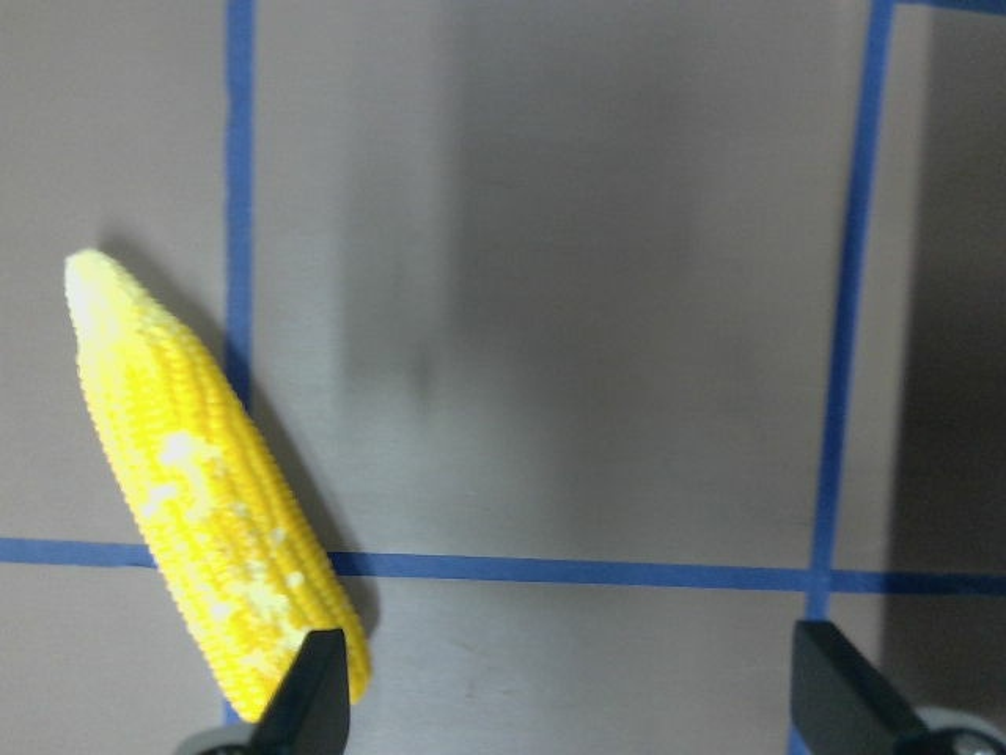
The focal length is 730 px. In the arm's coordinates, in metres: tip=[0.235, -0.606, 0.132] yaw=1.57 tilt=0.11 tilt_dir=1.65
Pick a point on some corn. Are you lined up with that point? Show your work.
Corn: pixel (205, 519)
Where the gripper would land: (504, 486)
Gap right in the picture ≈ -0.105 m
Gap up in the picture ≈ 0.004 m
Picture right, in the arm's axes = (cos(yaw), sin(yaw)) = (cos(1.57), sin(1.57)) = (0.001, 1.000)
Picture up, in the arm's axes = (-sin(yaw), cos(yaw)) = (-1.000, 0.001)
Move = gap right · picture right + gap up · picture up = -0.105 · (0.001, 1.000) + 0.004 · (-1.000, 0.001) = (-0.004, -0.105) m
New position = tip + move = (0.235, -0.606) + (-0.004, -0.105) = (0.231, -0.711) m
Length of the move = √((-0.004)² + (-0.105)²) = 0.105 m
Lined up (within 0.02 m)? 0.105 ≥ 0.02, so no
